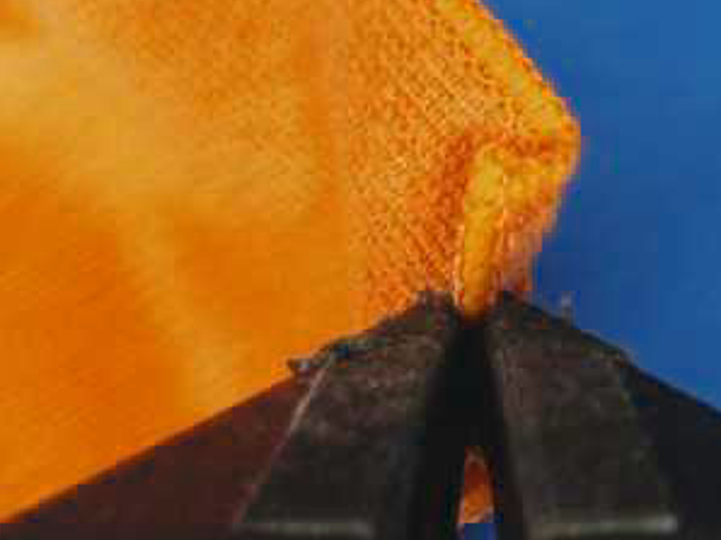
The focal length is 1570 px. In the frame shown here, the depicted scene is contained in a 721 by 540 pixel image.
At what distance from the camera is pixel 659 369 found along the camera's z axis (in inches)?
10.21

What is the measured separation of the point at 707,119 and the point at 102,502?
195 millimetres

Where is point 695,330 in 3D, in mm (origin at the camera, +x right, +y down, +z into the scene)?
(56, 10, 261)

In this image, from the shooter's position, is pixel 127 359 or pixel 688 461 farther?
pixel 127 359

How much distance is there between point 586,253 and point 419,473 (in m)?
0.160

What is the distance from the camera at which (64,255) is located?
267 mm

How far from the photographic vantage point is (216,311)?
0.255 m

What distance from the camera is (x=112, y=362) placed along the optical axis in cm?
26.1

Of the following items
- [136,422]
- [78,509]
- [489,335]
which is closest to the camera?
[78,509]

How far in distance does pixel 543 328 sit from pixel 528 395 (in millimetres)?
22

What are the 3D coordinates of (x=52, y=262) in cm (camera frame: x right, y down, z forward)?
(-5.1, -0.1, 26.7)

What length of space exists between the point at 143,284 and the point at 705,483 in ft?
0.581

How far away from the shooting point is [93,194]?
267 mm

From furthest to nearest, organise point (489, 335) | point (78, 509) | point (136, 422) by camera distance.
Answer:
point (136, 422) → point (489, 335) → point (78, 509)

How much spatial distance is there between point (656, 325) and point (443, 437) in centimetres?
13.9

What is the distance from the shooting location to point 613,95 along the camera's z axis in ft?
0.896

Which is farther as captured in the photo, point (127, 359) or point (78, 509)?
point (127, 359)

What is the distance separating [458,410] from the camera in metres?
0.141

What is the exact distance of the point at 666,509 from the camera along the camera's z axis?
9.1 centimetres

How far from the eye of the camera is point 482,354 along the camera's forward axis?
0.139 m

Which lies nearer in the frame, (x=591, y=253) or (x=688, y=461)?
(x=688, y=461)

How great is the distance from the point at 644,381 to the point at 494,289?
0.099ft

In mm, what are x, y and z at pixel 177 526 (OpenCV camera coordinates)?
(-10, 15, 91)
